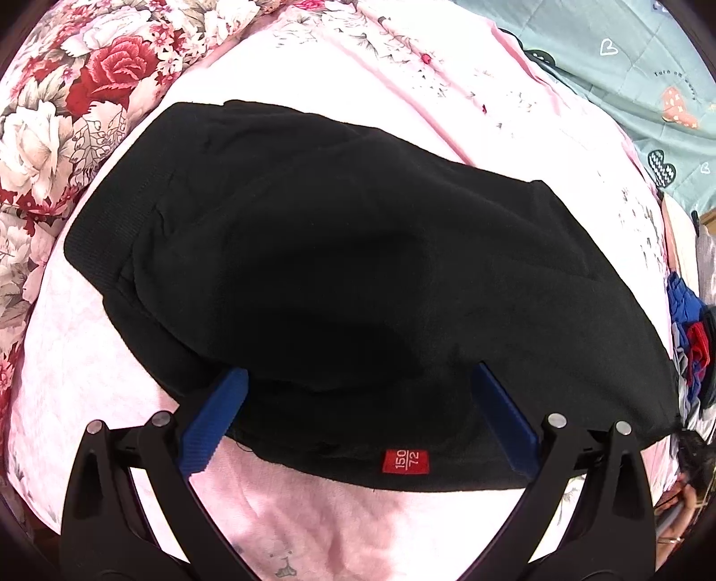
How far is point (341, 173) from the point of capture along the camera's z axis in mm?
133

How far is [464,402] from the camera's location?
116 mm

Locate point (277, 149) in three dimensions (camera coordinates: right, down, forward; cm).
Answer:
(-4.3, -7.3, 13.3)

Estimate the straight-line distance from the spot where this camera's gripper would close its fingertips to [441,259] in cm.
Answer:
6.4

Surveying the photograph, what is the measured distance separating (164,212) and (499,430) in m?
0.17

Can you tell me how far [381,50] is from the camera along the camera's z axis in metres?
0.23

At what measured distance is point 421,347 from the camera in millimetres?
121

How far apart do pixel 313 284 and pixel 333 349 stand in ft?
0.10

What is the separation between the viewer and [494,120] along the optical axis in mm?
232

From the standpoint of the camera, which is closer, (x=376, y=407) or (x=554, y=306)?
(x=376, y=407)

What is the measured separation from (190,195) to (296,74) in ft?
0.53

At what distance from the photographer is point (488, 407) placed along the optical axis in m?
0.09

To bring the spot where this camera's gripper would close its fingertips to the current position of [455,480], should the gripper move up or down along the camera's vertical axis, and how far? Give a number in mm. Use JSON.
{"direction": "down", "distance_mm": 64}

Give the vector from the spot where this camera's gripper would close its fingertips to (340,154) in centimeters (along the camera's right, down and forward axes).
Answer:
(-0.8, -10.4, 0.5)

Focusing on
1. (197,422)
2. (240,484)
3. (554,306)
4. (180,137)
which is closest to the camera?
(197,422)

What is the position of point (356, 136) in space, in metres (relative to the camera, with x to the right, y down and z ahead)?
(0.000, -0.085, 0.142)

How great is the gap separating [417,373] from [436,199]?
91 millimetres

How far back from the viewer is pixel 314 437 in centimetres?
10.1

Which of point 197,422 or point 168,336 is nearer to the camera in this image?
point 197,422

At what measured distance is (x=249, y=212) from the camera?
0.12m

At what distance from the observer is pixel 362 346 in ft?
0.38

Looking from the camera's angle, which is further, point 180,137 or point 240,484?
point 180,137

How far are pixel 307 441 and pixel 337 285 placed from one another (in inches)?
2.71

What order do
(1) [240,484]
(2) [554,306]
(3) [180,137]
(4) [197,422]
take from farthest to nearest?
1. (2) [554,306]
2. (3) [180,137]
3. (1) [240,484]
4. (4) [197,422]

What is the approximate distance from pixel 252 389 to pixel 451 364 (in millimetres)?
90

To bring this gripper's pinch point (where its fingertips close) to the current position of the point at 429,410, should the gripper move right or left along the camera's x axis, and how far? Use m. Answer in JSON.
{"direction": "right", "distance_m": 0.033}

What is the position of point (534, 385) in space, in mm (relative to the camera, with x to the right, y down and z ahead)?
(105, 60, 132)
